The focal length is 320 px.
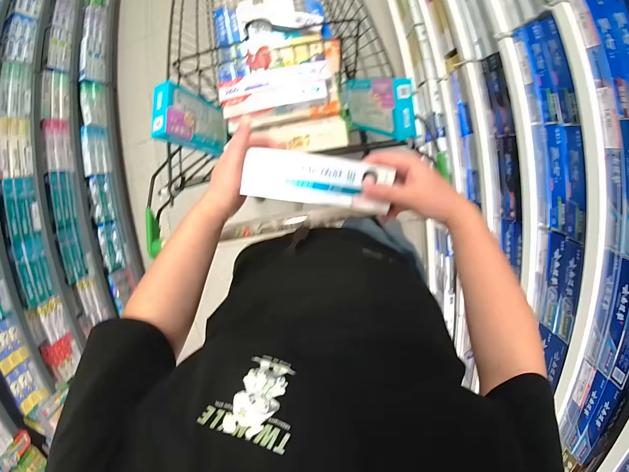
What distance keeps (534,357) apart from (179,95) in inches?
28.67

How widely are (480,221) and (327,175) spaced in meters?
0.200

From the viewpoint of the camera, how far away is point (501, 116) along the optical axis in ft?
2.283

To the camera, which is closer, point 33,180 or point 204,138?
point 204,138

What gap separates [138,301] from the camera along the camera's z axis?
341 mm

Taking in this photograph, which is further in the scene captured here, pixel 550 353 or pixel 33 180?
pixel 33 180

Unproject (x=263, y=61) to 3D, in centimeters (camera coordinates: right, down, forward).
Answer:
(-14.7, -52.5, 82.7)

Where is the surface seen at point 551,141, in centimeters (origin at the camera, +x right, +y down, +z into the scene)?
(49.5, -21.2, 49.9)

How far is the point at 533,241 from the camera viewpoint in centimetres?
60.5

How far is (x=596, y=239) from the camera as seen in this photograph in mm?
377

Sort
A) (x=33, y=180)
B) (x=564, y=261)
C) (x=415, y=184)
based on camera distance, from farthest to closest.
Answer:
(x=33, y=180), (x=564, y=261), (x=415, y=184)

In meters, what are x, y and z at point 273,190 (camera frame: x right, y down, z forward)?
(-0.050, -0.056, 0.381)

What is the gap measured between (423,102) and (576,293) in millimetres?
927

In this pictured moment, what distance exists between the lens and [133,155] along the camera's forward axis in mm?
1458

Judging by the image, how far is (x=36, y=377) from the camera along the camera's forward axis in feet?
2.206

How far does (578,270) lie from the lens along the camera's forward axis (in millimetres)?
463

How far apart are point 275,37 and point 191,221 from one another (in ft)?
2.487

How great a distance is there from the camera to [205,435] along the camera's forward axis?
0.166 meters

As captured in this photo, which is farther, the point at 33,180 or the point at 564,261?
the point at 33,180

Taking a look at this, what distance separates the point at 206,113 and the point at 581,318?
874 mm

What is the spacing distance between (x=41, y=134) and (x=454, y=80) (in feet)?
5.255

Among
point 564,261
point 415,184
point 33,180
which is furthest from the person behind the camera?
point 33,180

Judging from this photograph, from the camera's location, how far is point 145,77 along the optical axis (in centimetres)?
137.4
